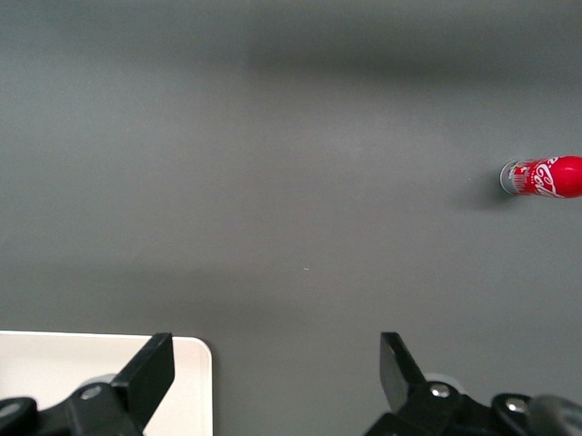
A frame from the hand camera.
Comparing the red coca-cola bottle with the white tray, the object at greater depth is the white tray.
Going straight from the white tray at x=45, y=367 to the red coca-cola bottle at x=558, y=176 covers 79.2 cm.
